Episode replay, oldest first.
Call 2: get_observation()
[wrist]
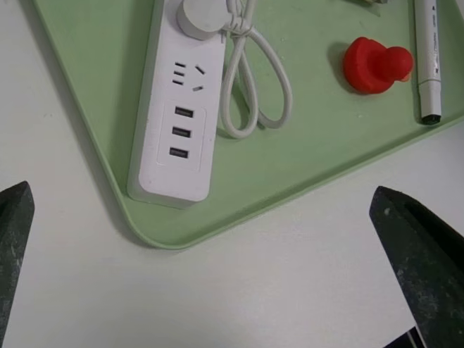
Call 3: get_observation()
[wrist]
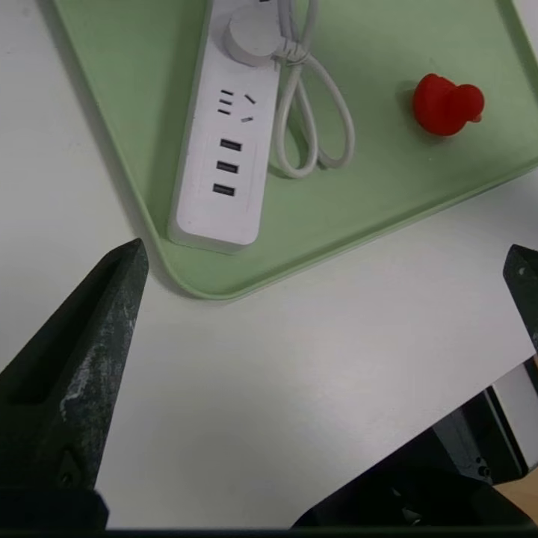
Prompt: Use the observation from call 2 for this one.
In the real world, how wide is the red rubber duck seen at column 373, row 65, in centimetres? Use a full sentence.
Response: Measured across, the red rubber duck seen at column 373, row 65 comes to 5.1 centimetres.

